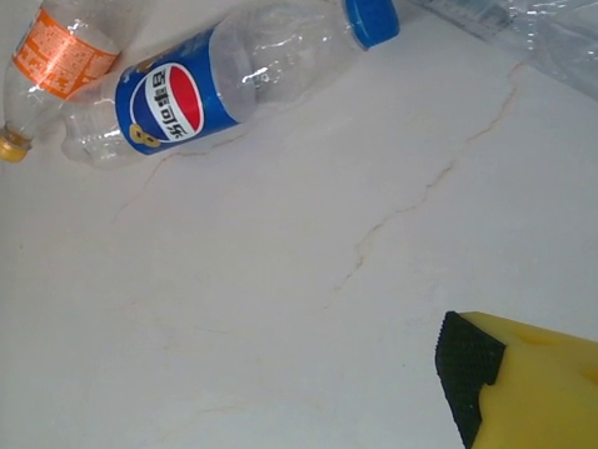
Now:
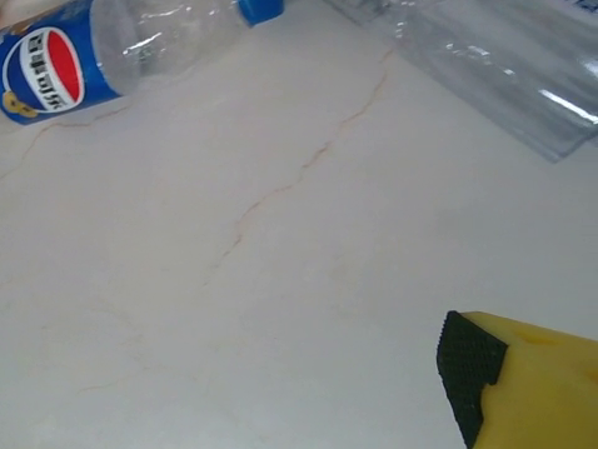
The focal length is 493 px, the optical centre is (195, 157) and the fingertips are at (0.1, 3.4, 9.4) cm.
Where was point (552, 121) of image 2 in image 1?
out of view
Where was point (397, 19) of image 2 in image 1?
[526, 30]
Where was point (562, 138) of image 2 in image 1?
out of view
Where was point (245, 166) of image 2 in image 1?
[365, 188]
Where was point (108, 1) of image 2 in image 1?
[226, 35]
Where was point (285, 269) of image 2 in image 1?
[413, 291]
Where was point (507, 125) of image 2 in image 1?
out of view
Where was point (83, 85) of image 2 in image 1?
[203, 115]
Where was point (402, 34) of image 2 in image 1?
[533, 45]
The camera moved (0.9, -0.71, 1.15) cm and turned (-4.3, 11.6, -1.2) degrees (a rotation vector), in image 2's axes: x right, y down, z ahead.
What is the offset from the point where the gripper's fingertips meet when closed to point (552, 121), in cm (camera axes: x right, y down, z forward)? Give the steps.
Same point in image 1: out of view, so can't triangulate
Estimated depth ≈ 17.1 cm
Right of the camera = (x - centre x) × depth / focal length = (552 - 195) × 17.1 / 493 = 12.4 cm
Down from the camera = (y - centre y) × depth / focal length = (121 - 157) × 17.1 / 493 = -1.2 cm
From the fingertips = (right, down, depth) - fingertips = (12.4, -1.2, 17.1) - (0.1, 3.4, 9.4) = (12.3, -4.6, 7.7) cm
Would closing now pinch that exact spot? no
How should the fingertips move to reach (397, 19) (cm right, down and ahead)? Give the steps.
Same point in image 1: (526, 30)
Lens distortion: small
Corrected for the turn = (526, 30) rotated by (4.3, -11.6, 1.2) degrees = (405, 11)
Parallax in x = 405 - 397 = 8 px, too small to triangulate
Estimated depth ≈ 20.5 cm
Right of the camera = (x - centre x) × depth / focal length = (397 - 195) × 20.5 / 493 = 8.4 cm
Down from the camera = (y - centre y) × depth / focal length = (19 - 157) × 20.5 / 493 = -5.7 cm
From the fingertips = (right, down, depth) - fingertips = (8.4, -5.7, 20.5) - (0.1, 3.4, 9.4) = (8.3, -9.1, 11.1) cm
Would closing now pinch that exact spot? no
